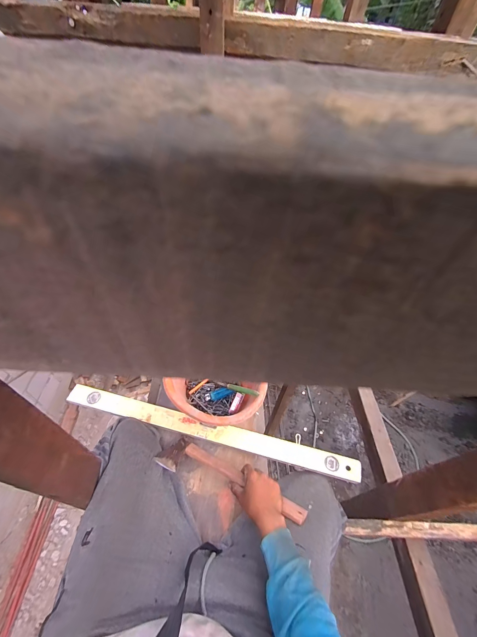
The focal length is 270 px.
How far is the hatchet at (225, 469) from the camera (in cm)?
61.0
